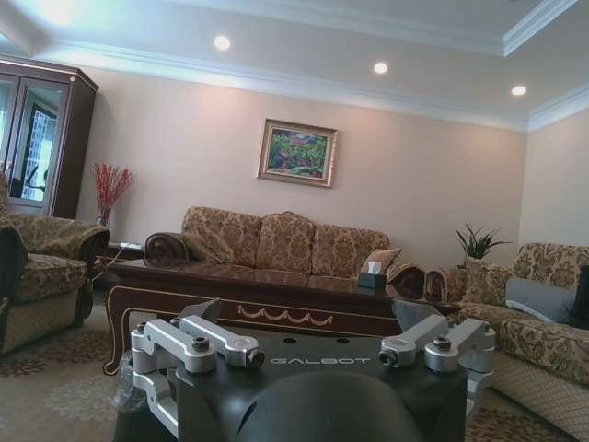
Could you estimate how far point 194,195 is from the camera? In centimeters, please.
381 cm
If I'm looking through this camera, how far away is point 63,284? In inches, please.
76 in
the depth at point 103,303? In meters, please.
2.94 m
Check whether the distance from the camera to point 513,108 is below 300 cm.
nope
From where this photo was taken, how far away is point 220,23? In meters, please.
3.15 m
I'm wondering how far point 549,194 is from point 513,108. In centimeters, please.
108 cm
